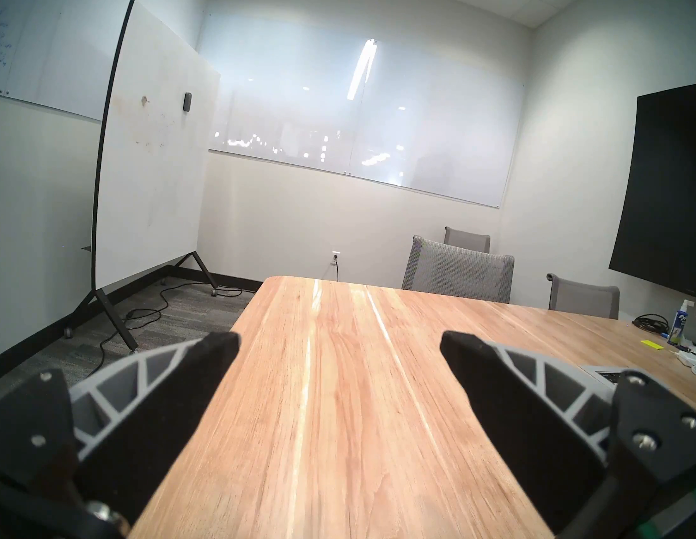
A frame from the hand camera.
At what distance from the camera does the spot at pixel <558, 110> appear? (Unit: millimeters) 2192 mm
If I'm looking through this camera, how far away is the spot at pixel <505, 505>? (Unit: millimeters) 281 mm
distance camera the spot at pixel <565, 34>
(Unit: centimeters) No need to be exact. 207 cm
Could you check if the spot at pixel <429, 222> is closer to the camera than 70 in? No
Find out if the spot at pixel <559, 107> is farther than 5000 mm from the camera No
